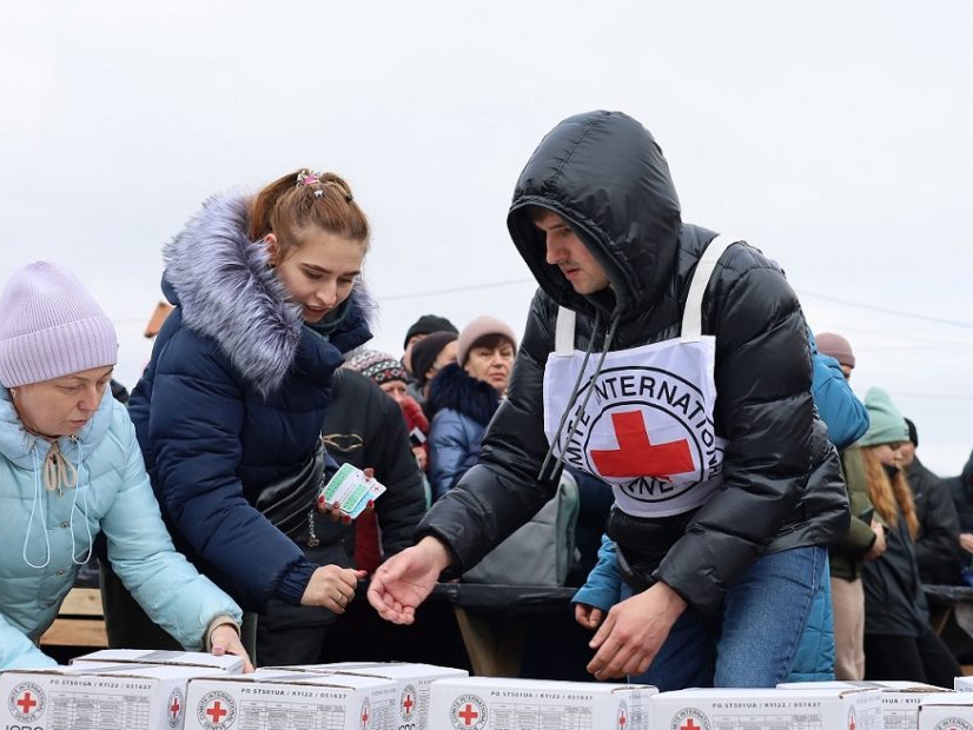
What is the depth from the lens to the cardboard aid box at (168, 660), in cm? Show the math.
Opposite edges: (74, 658), (244, 666)
True size parallel to the image plane: about 32.3 cm
Apparent size = sqrt((244 - 74)^2 + (666 - 658)^2) = 170 px
Focal length: about 1290 px
Distance from the camera = focal length * true size / apparent size = 1290 * 32.3 / 170 = 245.1 cm
